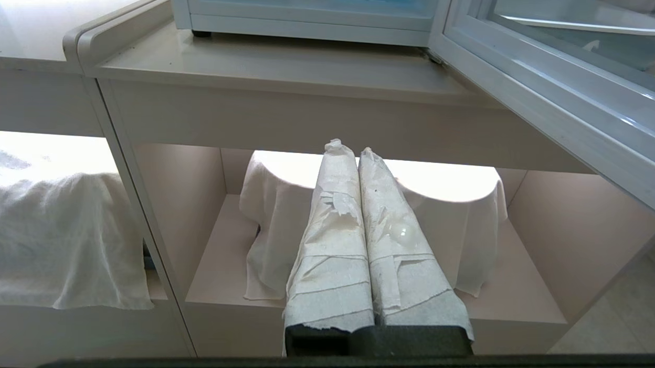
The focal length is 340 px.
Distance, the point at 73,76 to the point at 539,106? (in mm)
497 mm
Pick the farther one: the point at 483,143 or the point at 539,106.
the point at 483,143
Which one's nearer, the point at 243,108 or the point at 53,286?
the point at 243,108
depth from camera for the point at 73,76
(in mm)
403 mm
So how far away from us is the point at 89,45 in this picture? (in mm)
376 mm
